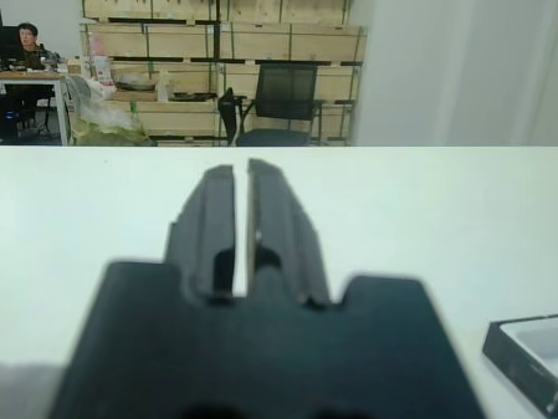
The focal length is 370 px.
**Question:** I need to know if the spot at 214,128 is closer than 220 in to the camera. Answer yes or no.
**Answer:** yes

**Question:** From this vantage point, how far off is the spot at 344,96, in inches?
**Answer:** 98.9 in

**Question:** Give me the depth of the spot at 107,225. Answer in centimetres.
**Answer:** 35.4 cm

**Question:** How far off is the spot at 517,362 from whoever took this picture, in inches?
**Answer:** 8.0 in

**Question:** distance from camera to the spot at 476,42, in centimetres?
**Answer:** 248.9 cm

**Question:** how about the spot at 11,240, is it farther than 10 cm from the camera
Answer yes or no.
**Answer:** yes

